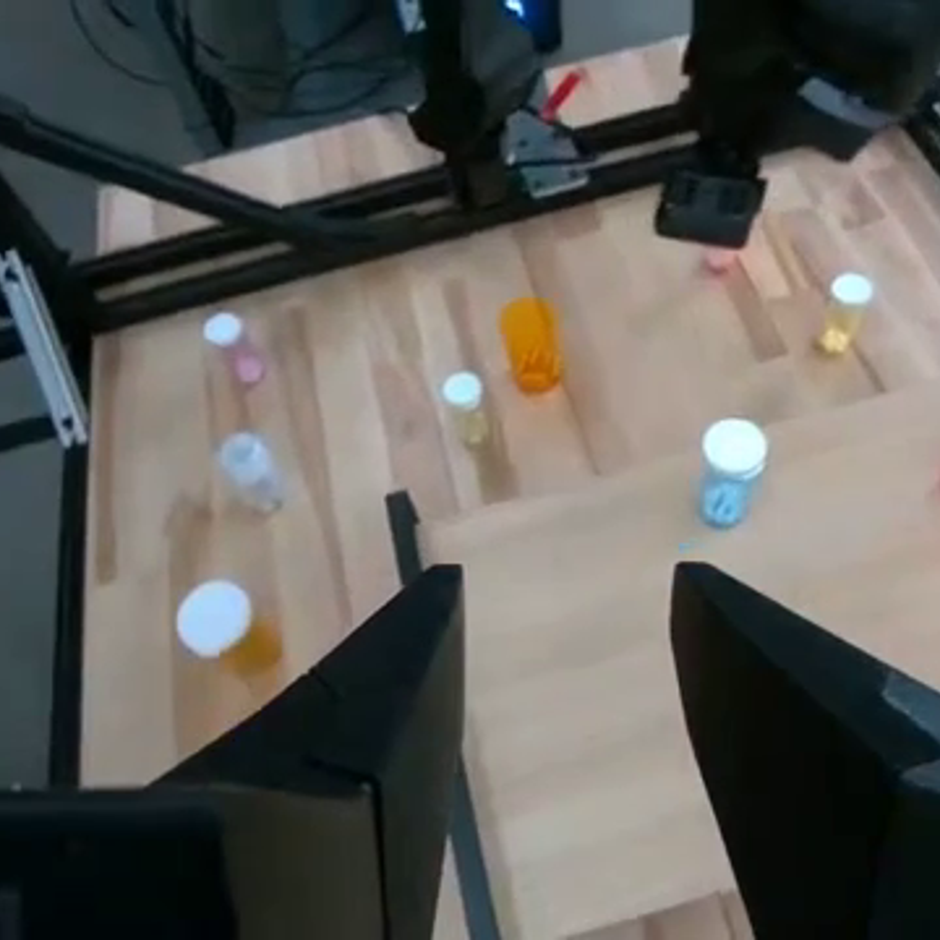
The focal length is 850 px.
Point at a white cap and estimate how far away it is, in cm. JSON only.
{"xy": [212, 614], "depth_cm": 51.2}
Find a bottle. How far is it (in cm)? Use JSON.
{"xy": [735, 442], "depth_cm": 36.4}
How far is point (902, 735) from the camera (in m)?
0.065
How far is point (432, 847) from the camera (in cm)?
8.1
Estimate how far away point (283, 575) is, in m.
0.592
